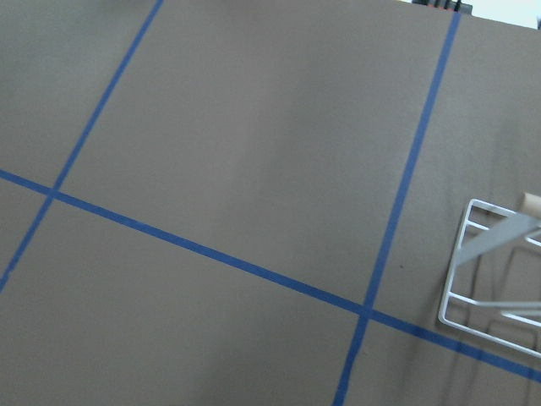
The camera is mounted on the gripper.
Range to the surface at column 115, row 81? Reply in plain English.
=> Close to 21 in.
Which has the lower depth value, the surface at column 382, row 101 or the surface at column 175, row 386? Reply in plain English.
=> Pretty sure it's the surface at column 175, row 386.
need distance the surface at column 382, row 101 to the surface at column 19, row 290
Reply in plain English.
=> About 19 in.
